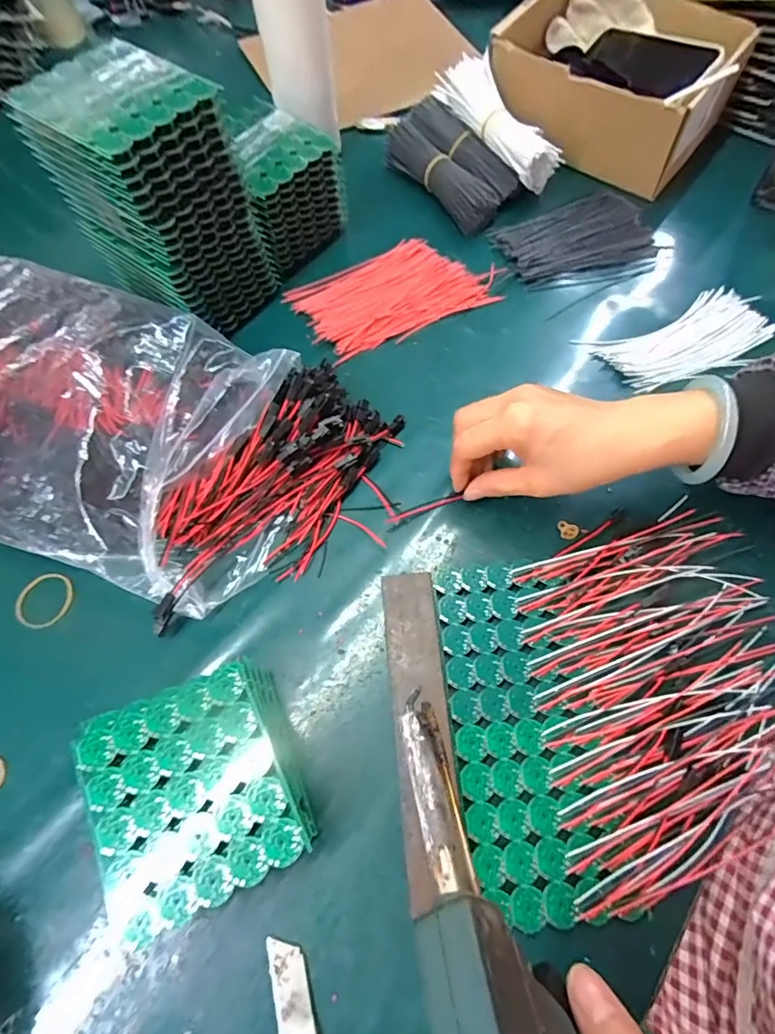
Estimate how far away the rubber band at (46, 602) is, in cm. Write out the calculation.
Opposite edges: (15, 601), (74, 601)
Actual size: about 4.2 cm
Size in the image = 74 - 15 = 59 px
Focal length: about 490 px
Distance from the camera = focal length * actual size / size in the image = 490 * 4.2 / 59 = 34.9 cm
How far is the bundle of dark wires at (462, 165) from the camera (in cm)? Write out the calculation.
Opposite edges: (399, 120), (498, 210)
Actual size: about 14.3 cm
Size in the image = sqrt((498 - 399)^2 + (210 - 120)^2) = 134 px
Distance from the camera = focal length * actual size / size in the image = 490 * 14.3 / 134 = 52.3 cm
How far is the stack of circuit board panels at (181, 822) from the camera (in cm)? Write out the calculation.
Opposite edges: (95, 848), (298, 766)
Actual size: about 12.6 cm
Size in the image = sqrt((298 - 95)^2 + (848 - 766)^2) = 219 px
Distance from the camera = focal length * actual size / size in the image = 490 * 12.6 / 219 = 28.2 cm
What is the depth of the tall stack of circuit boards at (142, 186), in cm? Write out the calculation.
Opposite edges: (81, 51), (254, 316)
Actual size: about 25.6 cm
Size in the image = sqrt((254 - 81)^2 + (316 - 51)^2) = 316 px
Distance from the camera = focal length * actual size / size in the image = 490 * 25.6 / 316 = 39.7 cm
